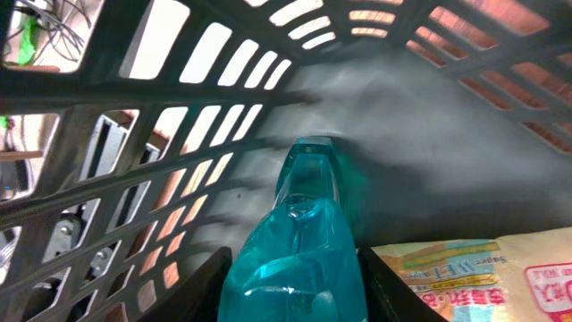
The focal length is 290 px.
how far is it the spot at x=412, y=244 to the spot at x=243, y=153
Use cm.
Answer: Approximately 12.3 centimeters.
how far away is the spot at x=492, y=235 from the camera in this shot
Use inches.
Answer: Estimated at 7.0 inches.
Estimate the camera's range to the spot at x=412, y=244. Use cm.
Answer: I'd estimate 18.3 centimeters.
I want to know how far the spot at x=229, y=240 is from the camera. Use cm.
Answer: Around 22.2 centimeters.
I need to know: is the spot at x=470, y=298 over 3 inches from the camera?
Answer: Yes
